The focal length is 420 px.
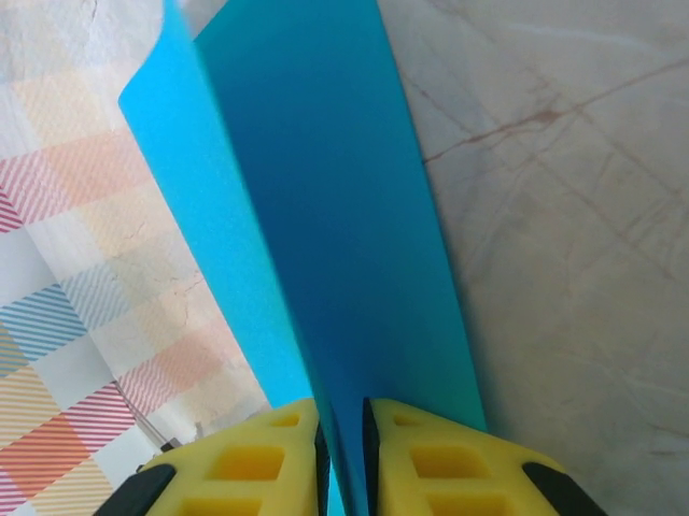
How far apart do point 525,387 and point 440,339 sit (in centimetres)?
1.6

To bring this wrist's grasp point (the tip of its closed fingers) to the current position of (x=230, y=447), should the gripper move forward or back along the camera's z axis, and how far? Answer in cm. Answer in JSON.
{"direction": "back", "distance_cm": 2.3}

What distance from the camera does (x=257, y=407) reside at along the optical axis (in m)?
0.180

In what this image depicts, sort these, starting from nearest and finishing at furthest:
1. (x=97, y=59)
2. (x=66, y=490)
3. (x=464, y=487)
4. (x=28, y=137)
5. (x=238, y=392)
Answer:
(x=464, y=487) < (x=97, y=59) < (x=238, y=392) < (x=28, y=137) < (x=66, y=490)

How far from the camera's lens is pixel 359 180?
64 mm

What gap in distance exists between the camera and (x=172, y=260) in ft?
0.555

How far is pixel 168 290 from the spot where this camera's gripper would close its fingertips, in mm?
131

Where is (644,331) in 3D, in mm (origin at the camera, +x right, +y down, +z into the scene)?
(38, 9, 52)

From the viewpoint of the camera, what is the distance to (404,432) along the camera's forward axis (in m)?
0.072

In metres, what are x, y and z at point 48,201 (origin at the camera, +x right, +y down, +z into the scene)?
(-0.216, -0.043, 0.311)

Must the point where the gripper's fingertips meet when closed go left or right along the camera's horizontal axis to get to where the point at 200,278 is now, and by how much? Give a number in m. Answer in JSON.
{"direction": "left", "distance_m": 0.053}

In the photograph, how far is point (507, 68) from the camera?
1.93 inches

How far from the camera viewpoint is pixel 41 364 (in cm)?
58.7

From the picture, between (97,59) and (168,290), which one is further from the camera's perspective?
(168,290)

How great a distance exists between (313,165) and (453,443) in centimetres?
5.0

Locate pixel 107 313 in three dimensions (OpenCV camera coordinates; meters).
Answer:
(-0.200, 0.046, 0.362)

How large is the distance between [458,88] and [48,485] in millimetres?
781

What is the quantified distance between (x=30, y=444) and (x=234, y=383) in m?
0.589

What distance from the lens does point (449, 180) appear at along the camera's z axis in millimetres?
62

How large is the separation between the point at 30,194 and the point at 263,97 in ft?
1.289

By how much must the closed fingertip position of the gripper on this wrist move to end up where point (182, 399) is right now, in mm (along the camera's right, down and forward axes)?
(-112, 63, 203)

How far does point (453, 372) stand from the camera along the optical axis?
75mm

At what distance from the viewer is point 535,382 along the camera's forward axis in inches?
2.67

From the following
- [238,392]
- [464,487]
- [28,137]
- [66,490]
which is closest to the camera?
[464,487]

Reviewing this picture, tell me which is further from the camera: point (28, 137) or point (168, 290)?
point (28, 137)

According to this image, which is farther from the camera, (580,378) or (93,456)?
(93,456)

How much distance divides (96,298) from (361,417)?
0.360m
